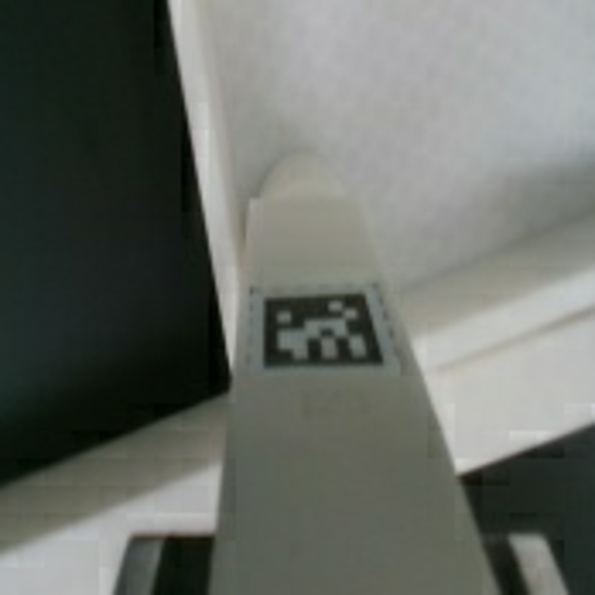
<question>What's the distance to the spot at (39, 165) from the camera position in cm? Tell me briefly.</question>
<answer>Approximately 18.0cm.</answer>
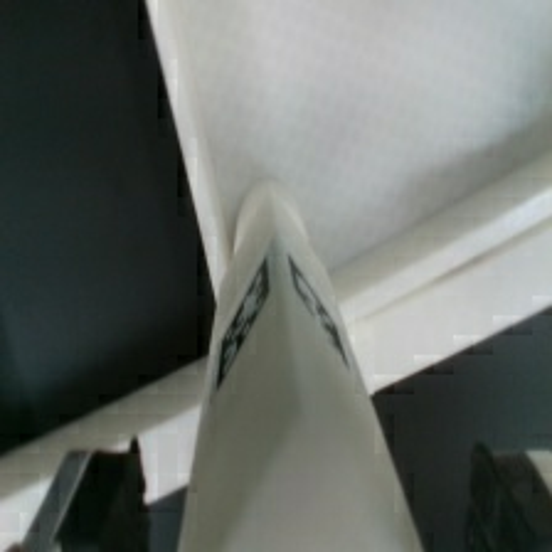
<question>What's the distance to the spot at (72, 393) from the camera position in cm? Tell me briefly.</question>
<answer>Approximately 20.1cm.</answer>
